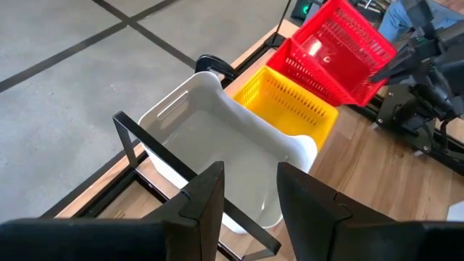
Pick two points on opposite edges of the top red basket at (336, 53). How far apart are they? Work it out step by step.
True size: about 18.5 cm
Edge pixels: (301, 27), (371, 97)
Apparent size = sqrt((371 - 301)^2 + (97 - 27)^2) = 99 px
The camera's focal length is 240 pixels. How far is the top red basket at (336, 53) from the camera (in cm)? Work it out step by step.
Depth = focal length * true size / apparent size = 240 * 18.5 / 99 = 44.8 cm
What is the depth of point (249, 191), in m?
0.357
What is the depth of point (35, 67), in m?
1.465
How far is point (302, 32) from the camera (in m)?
0.462
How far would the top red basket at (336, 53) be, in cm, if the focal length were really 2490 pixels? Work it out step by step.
Depth = focal length * true size / apparent size = 2490 * 18.5 / 99 = 465.3 cm
